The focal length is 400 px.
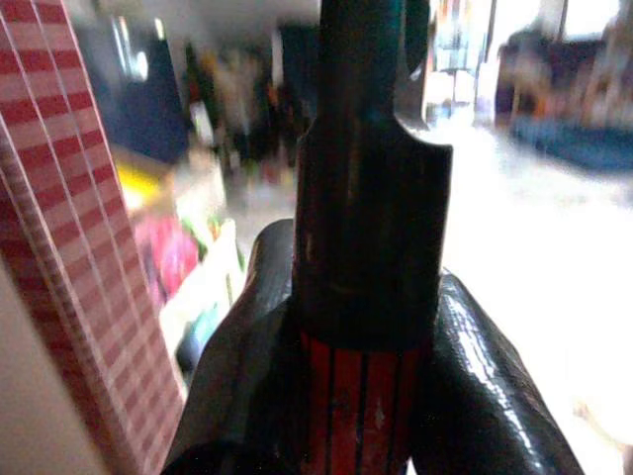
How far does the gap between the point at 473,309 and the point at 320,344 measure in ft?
0.084

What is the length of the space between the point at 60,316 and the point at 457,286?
58.3 centimetres

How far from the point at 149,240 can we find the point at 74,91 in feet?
1.374

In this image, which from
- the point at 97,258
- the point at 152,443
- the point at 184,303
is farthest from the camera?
the point at 184,303

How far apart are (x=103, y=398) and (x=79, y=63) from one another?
1.508ft

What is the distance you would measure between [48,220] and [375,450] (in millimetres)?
518

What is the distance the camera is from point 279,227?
88 millimetres

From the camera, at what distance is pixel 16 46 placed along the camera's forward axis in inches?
16.61

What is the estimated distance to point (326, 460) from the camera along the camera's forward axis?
6.6 centimetres

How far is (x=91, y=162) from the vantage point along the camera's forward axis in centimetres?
52.8

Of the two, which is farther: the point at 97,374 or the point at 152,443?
the point at 152,443

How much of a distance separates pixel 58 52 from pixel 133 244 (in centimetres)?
27.2

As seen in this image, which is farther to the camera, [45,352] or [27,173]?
[45,352]

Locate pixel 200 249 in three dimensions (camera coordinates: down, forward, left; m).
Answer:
(0.041, 0.991, 0.290)

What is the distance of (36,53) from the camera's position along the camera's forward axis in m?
0.446

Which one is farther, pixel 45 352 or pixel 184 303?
pixel 184 303

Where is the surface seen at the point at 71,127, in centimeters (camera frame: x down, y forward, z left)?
(-13.1, 49.5, 30.4)

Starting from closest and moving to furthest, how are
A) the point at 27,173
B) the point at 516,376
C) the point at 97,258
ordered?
the point at 516,376, the point at 27,173, the point at 97,258

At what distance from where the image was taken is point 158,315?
2.257 ft

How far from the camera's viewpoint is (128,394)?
1.995 ft

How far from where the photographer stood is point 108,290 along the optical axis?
0.563m

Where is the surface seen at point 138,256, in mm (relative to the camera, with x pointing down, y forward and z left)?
(37, 631, 282)

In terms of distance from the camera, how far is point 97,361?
21.56 inches
